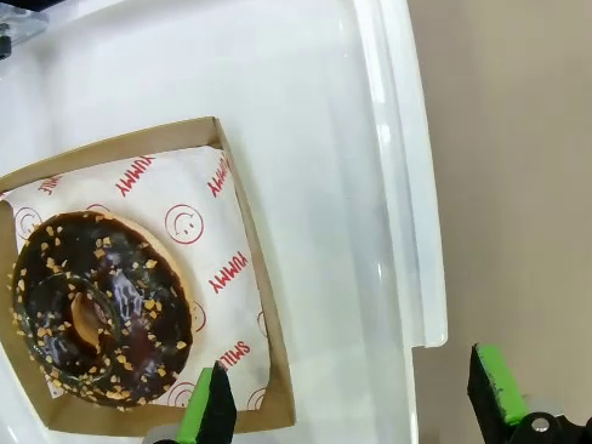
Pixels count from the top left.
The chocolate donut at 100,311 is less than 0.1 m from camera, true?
No
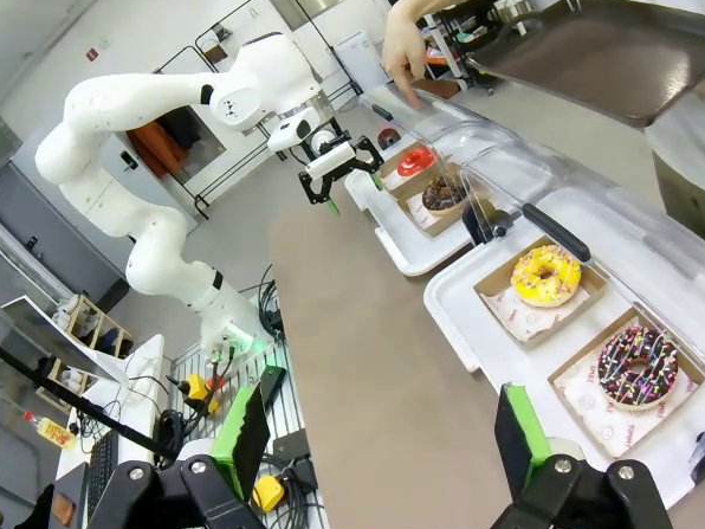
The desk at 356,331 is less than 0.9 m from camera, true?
Yes
